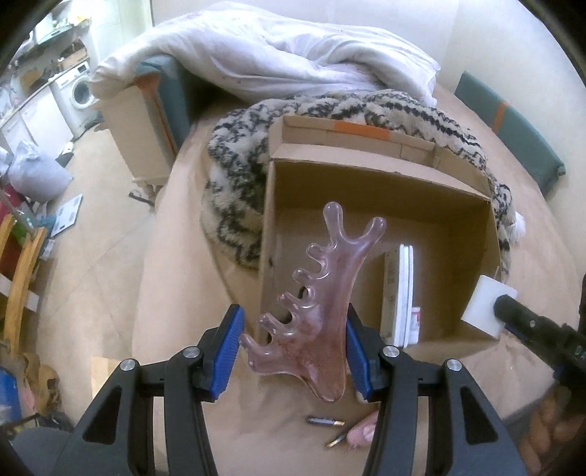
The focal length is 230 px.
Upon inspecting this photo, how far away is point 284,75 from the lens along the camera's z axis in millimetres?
396

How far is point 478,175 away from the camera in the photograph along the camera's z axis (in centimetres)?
22.4

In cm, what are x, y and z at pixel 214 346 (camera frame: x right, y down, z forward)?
(-3.0, 3.9, 8.0)

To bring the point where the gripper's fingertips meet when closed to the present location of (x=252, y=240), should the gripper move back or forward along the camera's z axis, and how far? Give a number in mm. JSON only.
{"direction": "forward", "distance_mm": 145}

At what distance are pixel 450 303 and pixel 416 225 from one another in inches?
5.14

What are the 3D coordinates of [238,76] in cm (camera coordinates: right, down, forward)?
(-11.1, -36.5, 36.7)

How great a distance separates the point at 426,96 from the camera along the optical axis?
509mm

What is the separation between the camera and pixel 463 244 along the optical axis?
0.262 m

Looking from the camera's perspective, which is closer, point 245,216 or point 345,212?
point 245,216

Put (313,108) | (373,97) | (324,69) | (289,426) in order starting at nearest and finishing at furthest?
1. (289,426)
2. (313,108)
3. (373,97)
4. (324,69)

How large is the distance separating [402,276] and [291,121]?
288mm

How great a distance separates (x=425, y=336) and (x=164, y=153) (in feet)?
2.149

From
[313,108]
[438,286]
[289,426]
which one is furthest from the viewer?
[313,108]

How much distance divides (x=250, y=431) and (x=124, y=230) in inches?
40.62

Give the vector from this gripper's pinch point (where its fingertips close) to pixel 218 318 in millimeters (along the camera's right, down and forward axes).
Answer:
(-87, 50, 125)

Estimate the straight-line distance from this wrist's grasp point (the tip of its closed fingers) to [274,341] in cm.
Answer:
3.3

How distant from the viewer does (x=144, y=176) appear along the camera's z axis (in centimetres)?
80.6

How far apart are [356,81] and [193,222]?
56.1 cm

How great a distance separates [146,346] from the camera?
23.0 cm

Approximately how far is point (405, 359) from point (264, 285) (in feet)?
0.429

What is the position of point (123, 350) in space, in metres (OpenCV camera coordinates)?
(-0.622, 0.378, 0.610)

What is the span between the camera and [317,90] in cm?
44.2

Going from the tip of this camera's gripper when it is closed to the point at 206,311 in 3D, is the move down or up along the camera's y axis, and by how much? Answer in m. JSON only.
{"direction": "down", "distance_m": 0.042}

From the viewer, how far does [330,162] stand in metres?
0.199

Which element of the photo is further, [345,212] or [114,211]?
[114,211]

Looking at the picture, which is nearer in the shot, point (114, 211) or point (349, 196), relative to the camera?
point (349, 196)

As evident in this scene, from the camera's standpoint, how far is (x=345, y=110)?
13.97 inches
